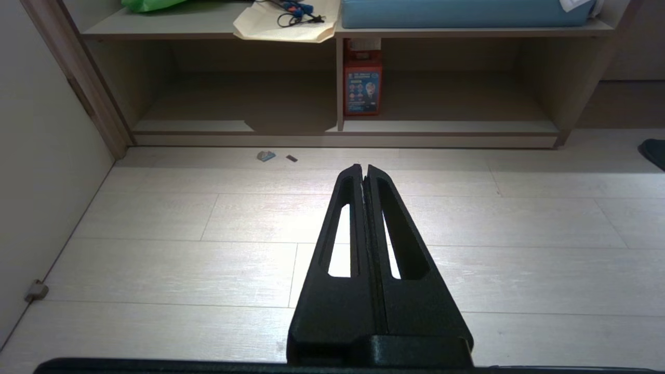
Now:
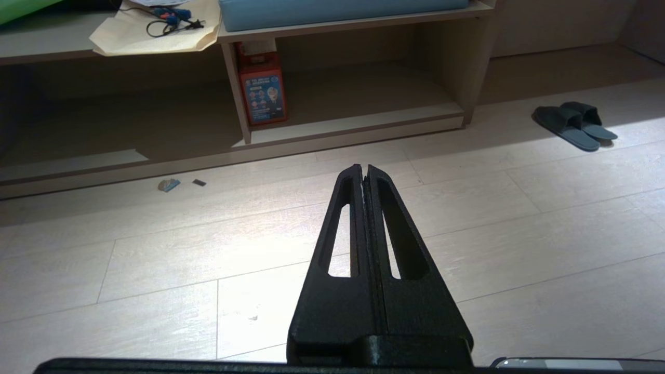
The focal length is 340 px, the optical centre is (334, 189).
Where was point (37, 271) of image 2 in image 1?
[159, 206]
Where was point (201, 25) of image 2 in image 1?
[322, 20]
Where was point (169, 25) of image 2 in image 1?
[294, 18]
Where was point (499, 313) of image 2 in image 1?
[559, 333]
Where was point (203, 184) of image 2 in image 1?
[295, 160]
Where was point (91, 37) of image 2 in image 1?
[234, 23]
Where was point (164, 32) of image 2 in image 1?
[290, 23]
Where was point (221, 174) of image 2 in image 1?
[311, 154]
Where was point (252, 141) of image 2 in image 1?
[344, 129]
